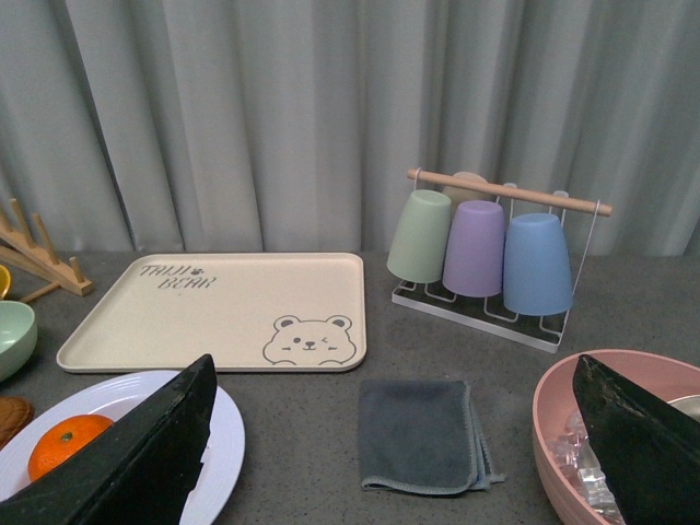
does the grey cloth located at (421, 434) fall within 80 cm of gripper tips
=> yes
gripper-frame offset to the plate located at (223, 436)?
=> left by 12.6 cm, down by 26.8 cm, forward by 19.4 cm
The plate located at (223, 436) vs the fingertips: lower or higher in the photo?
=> lower
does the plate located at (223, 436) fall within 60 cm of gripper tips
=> yes
